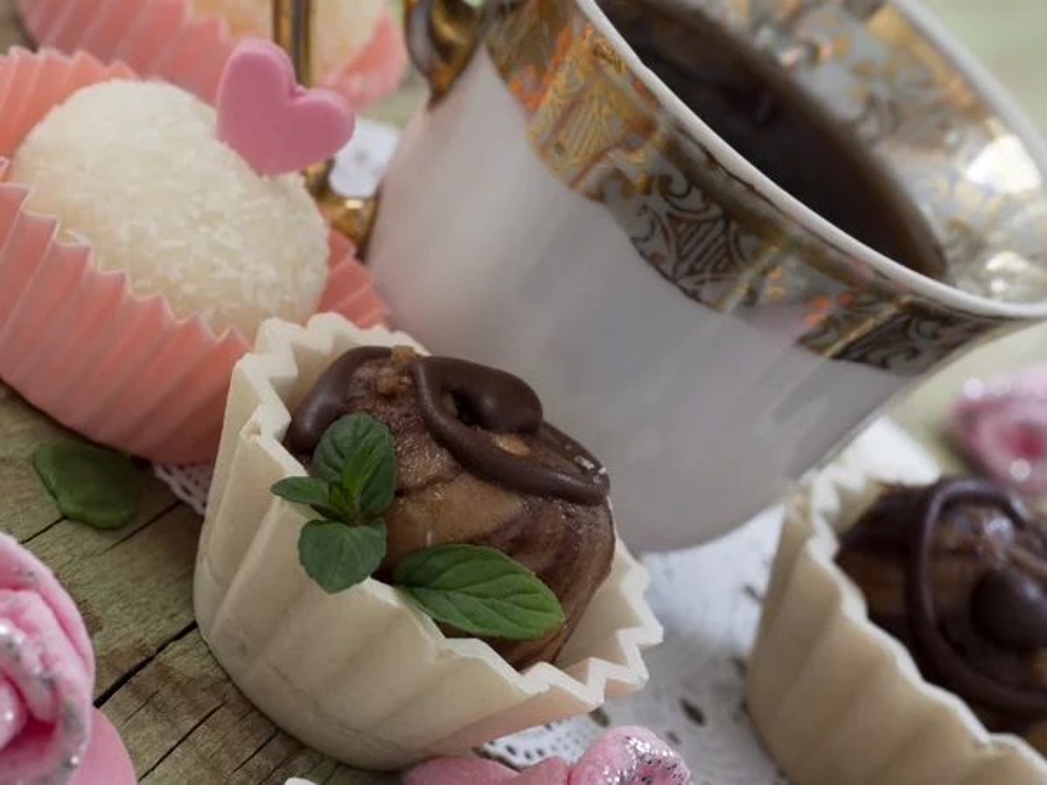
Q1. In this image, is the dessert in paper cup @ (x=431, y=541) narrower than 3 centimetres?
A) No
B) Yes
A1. A)

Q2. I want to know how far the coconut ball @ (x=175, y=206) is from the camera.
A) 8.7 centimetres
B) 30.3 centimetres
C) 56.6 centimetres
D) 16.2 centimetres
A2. D)

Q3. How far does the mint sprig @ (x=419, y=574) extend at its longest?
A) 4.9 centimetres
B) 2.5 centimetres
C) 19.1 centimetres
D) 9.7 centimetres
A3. B)

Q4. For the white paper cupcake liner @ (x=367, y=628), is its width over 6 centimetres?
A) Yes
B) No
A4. B)

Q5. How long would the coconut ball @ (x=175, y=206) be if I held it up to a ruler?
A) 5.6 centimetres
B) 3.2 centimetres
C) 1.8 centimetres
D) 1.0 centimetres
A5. B)

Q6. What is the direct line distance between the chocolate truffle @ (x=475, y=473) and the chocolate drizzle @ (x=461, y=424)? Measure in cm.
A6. 0.5 centimetres

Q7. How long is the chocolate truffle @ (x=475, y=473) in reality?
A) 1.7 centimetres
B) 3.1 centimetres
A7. B)

